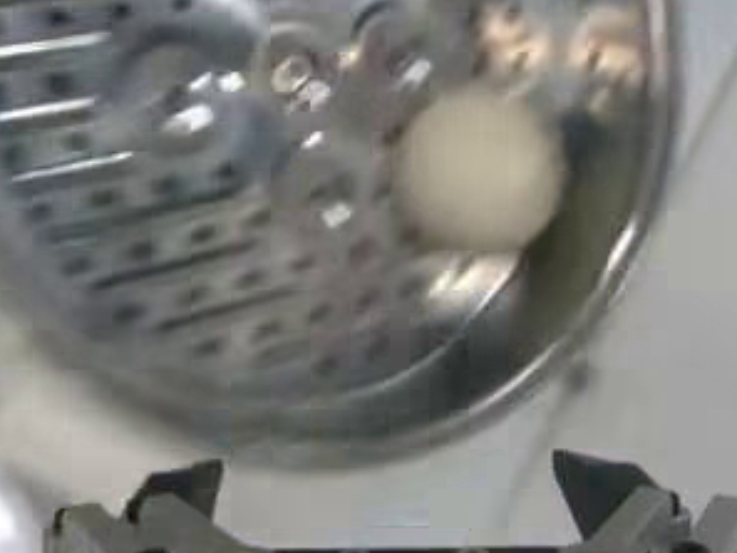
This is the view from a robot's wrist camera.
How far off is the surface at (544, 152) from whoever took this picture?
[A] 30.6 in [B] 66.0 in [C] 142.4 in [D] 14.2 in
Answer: [D]
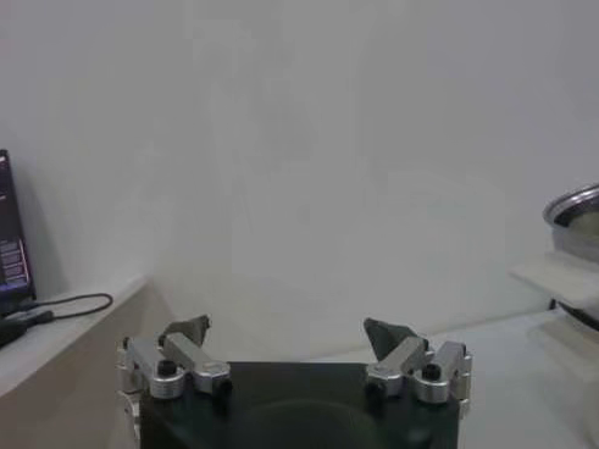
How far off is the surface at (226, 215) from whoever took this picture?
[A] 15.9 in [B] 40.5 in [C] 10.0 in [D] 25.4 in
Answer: [D]
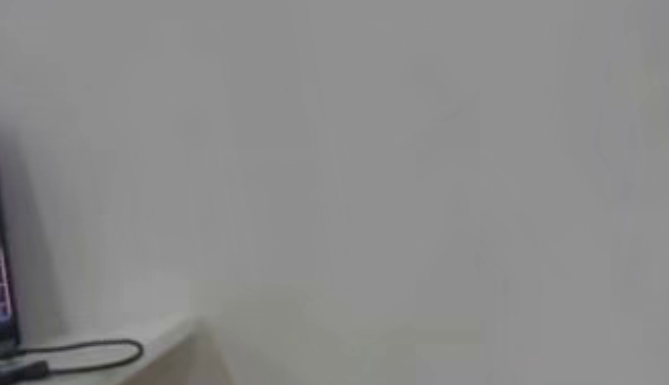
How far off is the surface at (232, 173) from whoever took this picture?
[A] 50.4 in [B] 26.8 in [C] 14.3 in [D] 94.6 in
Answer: [B]
